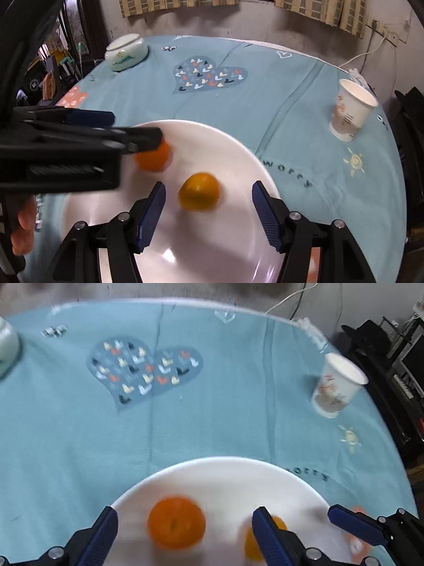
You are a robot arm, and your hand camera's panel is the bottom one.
Prompt: Need the closer of the white plate at x=220, y=474 and the white paper cup at x=337, y=390 to the camera. Answer in a sentence.
Response: Pretty sure it's the white plate.

Prompt: Determine whether the orange mandarin at x=177, y=527 is narrower than 0.03 m. Reply YES or NO.
Response: NO

Prompt: Work out how far the white plate at x=220, y=474 is from the orange mandarin at x=177, y=527. In metres, please. Tell me briefly.
Response: About 0.062 m.

